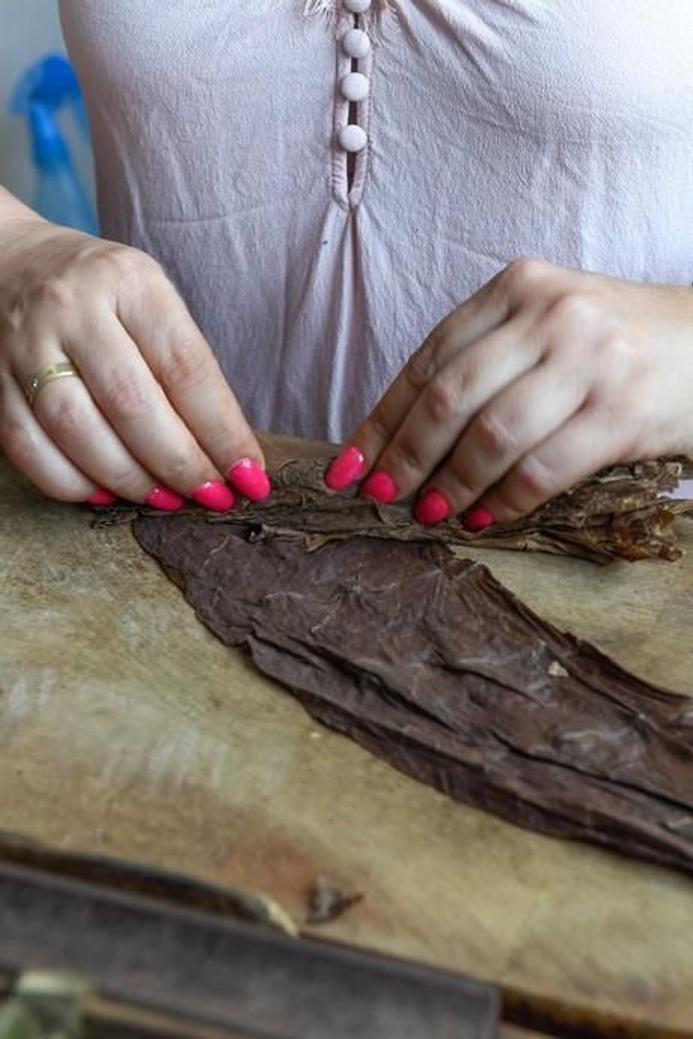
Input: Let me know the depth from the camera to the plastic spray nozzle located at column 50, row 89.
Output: 1.83 meters
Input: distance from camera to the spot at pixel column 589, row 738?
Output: 1.03 meters
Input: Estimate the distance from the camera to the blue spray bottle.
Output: 1.85 meters
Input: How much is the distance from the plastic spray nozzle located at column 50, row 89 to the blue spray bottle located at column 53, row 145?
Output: 0.06 meters
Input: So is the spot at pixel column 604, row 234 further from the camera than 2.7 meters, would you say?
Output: no
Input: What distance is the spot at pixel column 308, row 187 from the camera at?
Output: 1.26 meters
